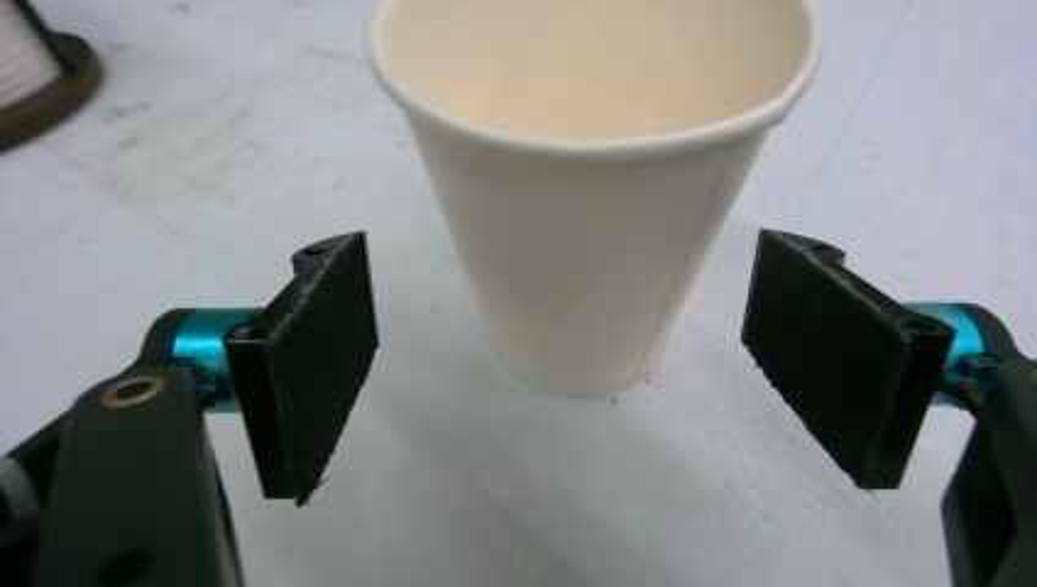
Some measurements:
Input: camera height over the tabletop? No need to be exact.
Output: 0.13 meters.
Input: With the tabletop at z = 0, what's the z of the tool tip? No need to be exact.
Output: 0.04 meters.
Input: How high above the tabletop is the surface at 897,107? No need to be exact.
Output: 0.00 meters.
